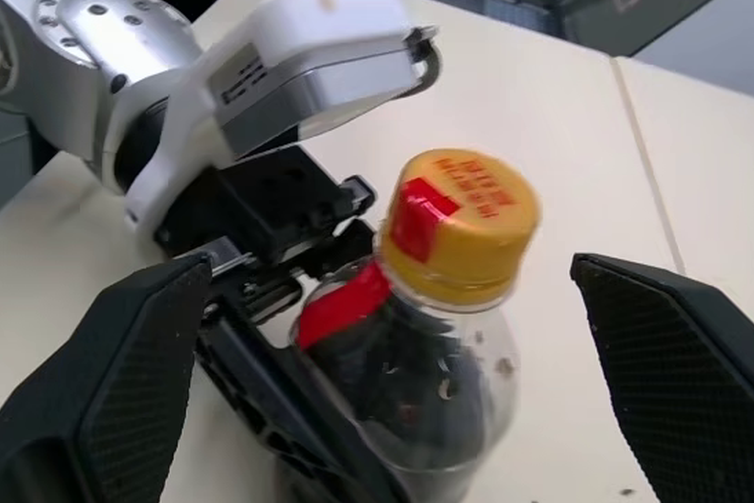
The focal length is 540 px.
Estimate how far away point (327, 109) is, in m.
0.117
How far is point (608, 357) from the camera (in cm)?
9.1
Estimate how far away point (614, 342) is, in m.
0.090
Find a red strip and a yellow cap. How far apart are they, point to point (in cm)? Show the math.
Red strip: at (331, 314), depth ≈ 13.5 cm
Yellow cap: at (462, 212), depth ≈ 10.3 cm
Difference across the image ≈ 3.6 cm
Depth difference = 13.5 − 10.3 = 3.2 cm
Total distance = √(difference across the image² + depth difference²) = √(3.6² + 3.2²) = 4.8 cm
